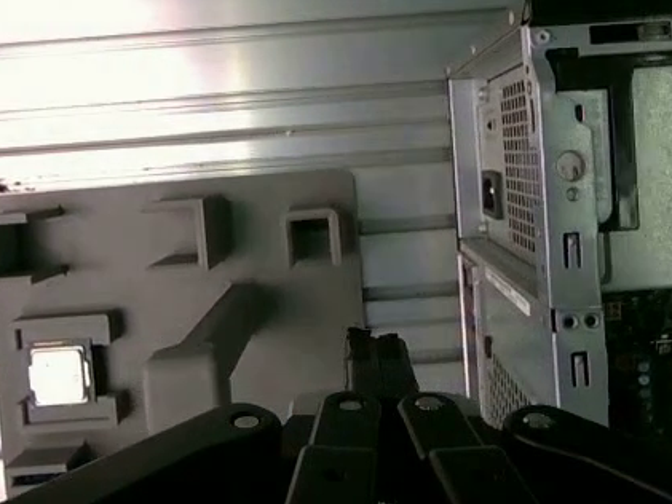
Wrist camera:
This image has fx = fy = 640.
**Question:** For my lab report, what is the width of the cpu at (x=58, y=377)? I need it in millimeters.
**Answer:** Roughly 34 mm

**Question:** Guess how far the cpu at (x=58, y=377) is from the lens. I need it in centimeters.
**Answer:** Roughly 35.4 cm

